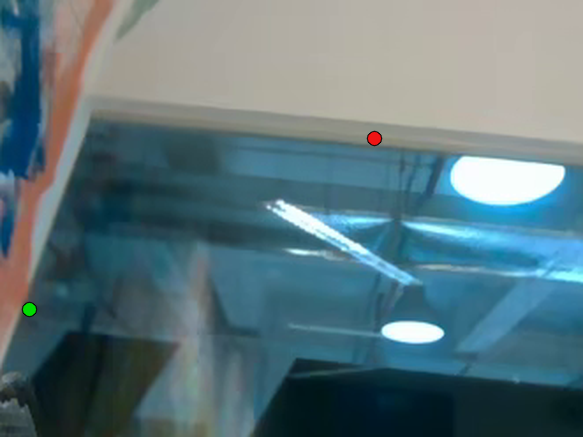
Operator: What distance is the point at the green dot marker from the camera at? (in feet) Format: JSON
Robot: {"value_ft": 3.7}
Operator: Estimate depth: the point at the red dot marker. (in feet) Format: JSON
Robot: {"value_ft": 4.0}
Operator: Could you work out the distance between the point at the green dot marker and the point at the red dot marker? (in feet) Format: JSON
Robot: {"value_ft": 2.5}
